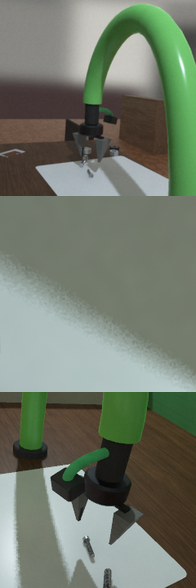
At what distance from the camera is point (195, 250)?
0.519 ft

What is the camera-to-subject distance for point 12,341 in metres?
0.151

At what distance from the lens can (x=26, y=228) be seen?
0.480ft

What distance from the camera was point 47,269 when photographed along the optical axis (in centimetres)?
15.0

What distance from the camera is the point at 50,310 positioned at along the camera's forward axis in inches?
5.98
